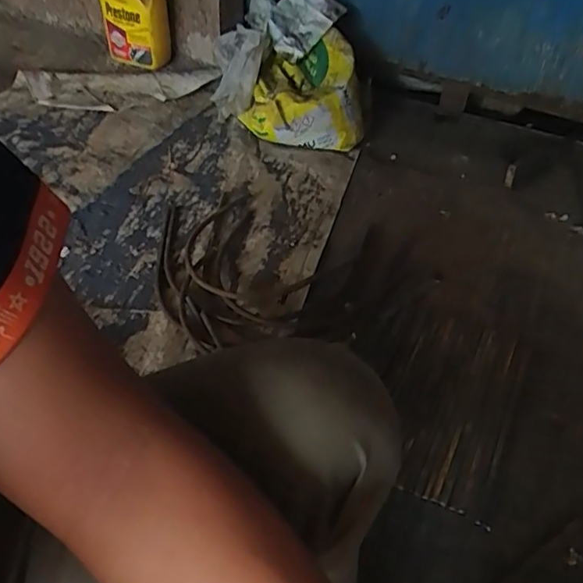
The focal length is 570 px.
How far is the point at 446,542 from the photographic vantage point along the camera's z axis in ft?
2.440

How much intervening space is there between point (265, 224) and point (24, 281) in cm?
97.3

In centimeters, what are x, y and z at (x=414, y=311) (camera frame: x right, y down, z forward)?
(22.1, 3.6, 102.6)

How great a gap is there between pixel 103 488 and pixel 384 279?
894 millimetres

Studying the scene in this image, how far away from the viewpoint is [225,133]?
1.532 metres

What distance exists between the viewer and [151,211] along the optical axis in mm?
1247

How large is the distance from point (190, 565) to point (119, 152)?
1319mm

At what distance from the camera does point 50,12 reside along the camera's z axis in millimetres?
2001

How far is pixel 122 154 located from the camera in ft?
4.647

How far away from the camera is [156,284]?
108.3 cm

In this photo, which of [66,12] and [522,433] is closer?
[522,433]

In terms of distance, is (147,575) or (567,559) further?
(567,559)

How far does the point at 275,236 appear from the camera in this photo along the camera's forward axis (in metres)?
1.185

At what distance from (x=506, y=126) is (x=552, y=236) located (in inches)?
19.89

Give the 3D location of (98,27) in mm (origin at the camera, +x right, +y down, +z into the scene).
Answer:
(-654, -895, 1904)

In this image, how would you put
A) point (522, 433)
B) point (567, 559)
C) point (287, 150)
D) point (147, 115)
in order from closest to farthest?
1. point (567, 559)
2. point (522, 433)
3. point (287, 150)
4. point (147, 115)

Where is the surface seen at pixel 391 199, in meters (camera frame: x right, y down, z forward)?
(0.220, -0.203, 1.250)

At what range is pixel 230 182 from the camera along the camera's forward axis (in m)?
1.357

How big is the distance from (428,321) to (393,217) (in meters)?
0.305

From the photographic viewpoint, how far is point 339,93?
4.786 ft

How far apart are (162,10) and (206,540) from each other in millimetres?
1814

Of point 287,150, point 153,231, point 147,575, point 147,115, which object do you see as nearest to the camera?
point 147,575

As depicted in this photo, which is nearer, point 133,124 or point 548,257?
point 548,257
